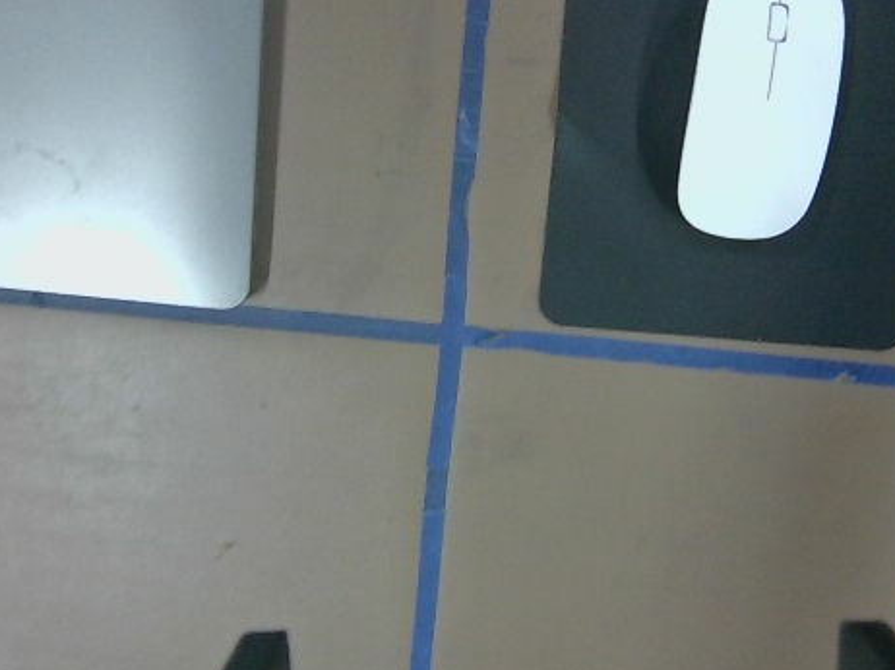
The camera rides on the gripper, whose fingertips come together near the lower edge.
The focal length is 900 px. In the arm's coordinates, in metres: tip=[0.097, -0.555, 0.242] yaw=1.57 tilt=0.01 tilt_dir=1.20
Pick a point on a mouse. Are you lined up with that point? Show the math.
Mouse: pixel (766, 91)
Going straight down, the gripper lands at: (513, 388)
Error right in the picture ≈ 0.103 m
Error up in the picture ≈ 0.124 m
Picture right, in the arm's axes = (cos(yaw), sin(yaw)) = (cos(1.57), sin(1.57)) = (0.001, 1.000)
Picture up, in the arm's axes = (-sin(yaw), cos(yaw)) = (-1.000, 0.001)
Move = error right · picture right + error up · picture up = 0.103 · (0.001, 1.000) + 0.124 · (-1.000, 0.001) = (-0.124, 0.103) m
Goal = tip + move = (0.097, -0.555) + (-0.124, 0.103) = (-0.027, -0.452) m
Distance to move = √((-0.124)² + 0.103²) = 0.161 m
Lined up (within 0.02 m)? 0.161 ≥ 0.02, so no
